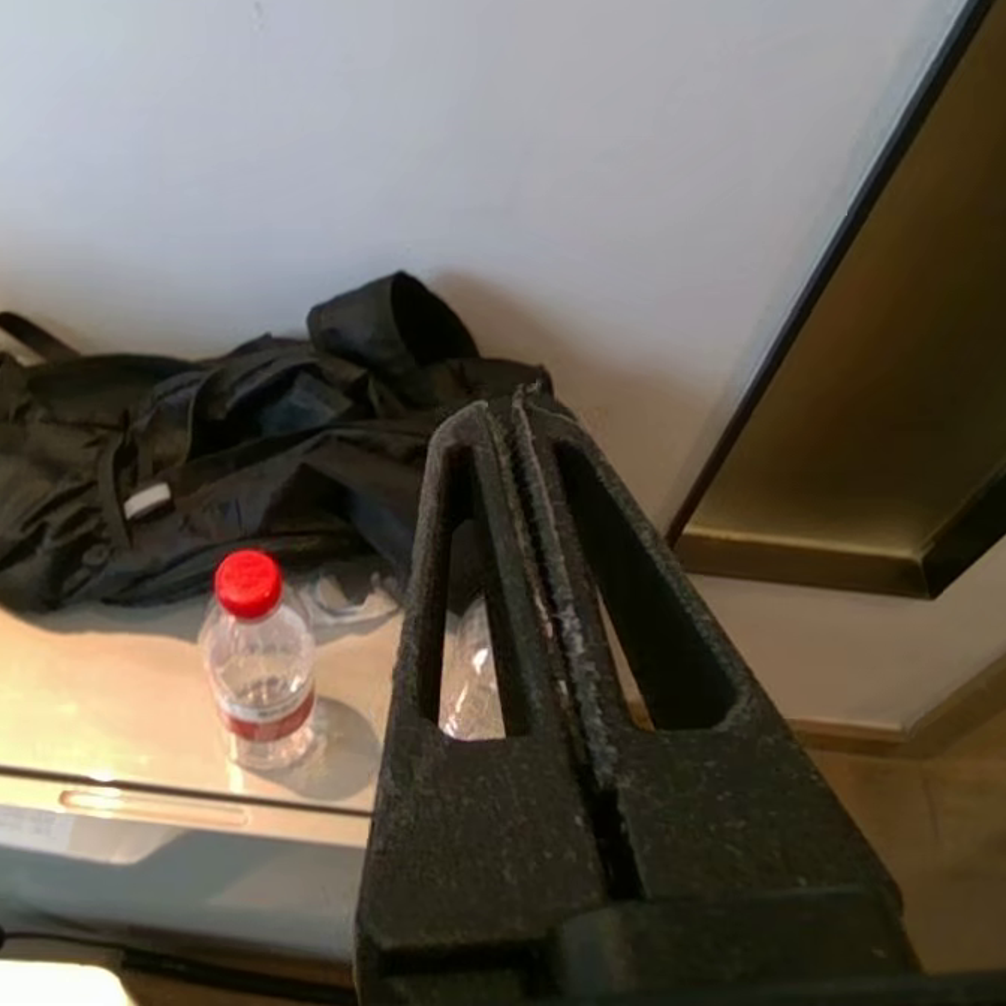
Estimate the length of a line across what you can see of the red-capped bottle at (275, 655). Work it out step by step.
Physical size ≈ 5.9 cm
Opposite edges: (210, 673), (317, 644)
Apparent size = √((317 - 210)² + (673 - 644)²) = 111 px
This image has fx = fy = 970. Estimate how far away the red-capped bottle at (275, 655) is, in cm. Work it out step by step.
Distance from the camera = focal length × physical size / apparent size = 970 × 5.9 / 111 = 51.6 cm
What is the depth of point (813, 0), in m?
0.501
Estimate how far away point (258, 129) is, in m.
0.603
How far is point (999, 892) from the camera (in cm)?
149.9
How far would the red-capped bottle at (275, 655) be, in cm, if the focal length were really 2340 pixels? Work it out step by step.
Distance from the camera = focal length × physical size / apparent size = 2340 × 5.9 / 111 = 124.4 cm
